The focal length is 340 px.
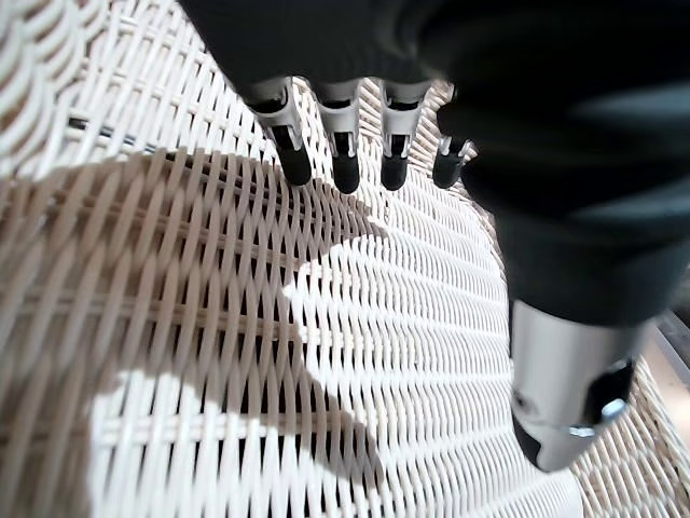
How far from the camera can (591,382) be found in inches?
2.54

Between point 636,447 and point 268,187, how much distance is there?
0.252m

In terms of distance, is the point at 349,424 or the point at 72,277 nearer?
the point at 72,277

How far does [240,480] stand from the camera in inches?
3.60

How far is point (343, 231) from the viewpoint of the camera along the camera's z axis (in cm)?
16.5

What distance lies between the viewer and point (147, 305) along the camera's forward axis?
95 mm

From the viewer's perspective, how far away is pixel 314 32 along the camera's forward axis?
6.4 cm

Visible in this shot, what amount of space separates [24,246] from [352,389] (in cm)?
10.5

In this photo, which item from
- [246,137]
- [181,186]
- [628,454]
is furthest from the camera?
[628,454]

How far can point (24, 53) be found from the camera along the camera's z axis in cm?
9.1

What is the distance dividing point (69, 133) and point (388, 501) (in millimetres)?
156

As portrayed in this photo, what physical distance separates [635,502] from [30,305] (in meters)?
0.282

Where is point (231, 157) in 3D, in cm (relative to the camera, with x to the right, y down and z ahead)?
(-4.9, -5.0, 13.8)

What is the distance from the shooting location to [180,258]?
107 mm

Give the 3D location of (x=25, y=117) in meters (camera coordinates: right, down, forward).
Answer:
(-0.089, -0.044, 0.090)

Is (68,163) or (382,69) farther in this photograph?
(68,163)

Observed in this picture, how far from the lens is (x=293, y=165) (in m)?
0.140

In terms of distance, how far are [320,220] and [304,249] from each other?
22 millimetres

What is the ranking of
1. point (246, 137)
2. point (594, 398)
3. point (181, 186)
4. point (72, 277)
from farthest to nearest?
point (246, 137), point (181, 186), point (72, 277), point (594, 398)

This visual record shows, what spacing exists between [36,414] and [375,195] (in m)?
0.168

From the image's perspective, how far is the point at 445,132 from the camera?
6.3 cm

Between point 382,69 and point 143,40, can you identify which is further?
point 143,40

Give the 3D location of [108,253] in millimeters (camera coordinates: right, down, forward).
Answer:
(-68, -7, 95)
